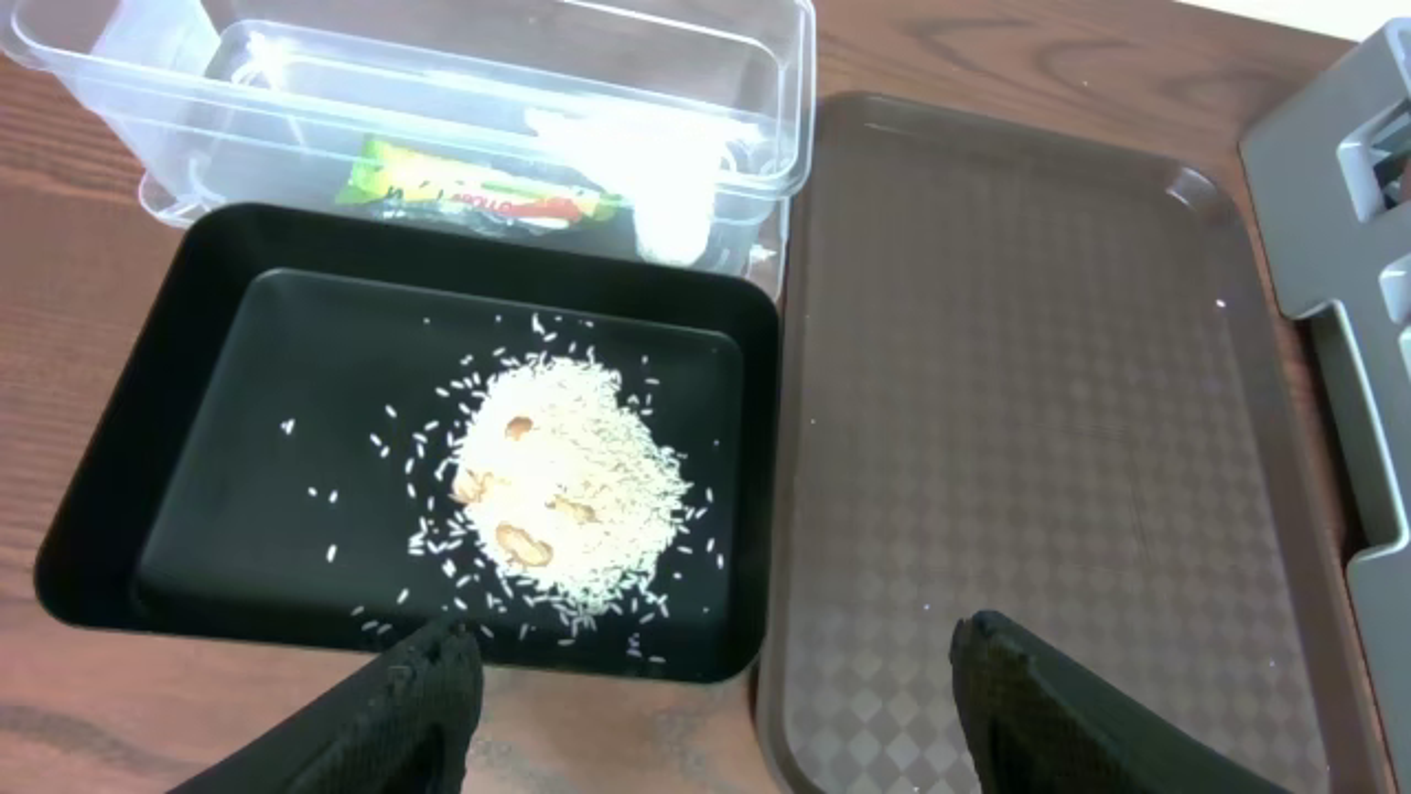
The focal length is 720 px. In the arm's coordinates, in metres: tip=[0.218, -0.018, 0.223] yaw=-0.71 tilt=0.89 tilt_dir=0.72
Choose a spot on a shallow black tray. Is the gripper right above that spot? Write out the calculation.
Shallow black tray: pixel (325, 312)
Going straight down, the gripper lands at: (609, 696)
Error right in the picture ~ -0.150 m
Error up in the picture ~ 0.170 m
Picture right, in the arm's axes = (cos(yaw), sin(yaw)) = (cos(-0.71), sin(-0.71)) = (0.758, -0.652)
Picture up, in the arm's axes = (-sin(yaw), cos(yaw)) = (0.652, 0.758)
Move = error right * picture right + error up * picture up = -0.150 * (0.758, -0.652) + 0.170 * (0.652, 0.758) = (-0.003, 0.227) m
Goal = tip + move = (0.218, -0.018) + (-0.003, 0.227) = (0.215, 0.209) m
Distance to move = sqrt((-0.003)**2 + 0.227**2) = 0.227 m
Lined up (within 0.02 m)? 0.227 >= 0.02, so no
